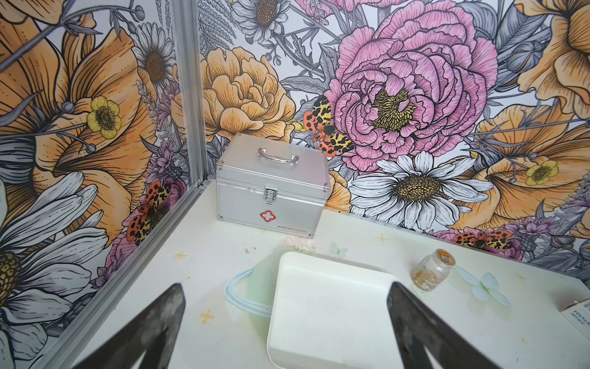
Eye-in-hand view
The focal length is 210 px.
What's the spacing between the jaw tips and the silver case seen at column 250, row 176? Use m. Round it.
=> 0.37 meters.
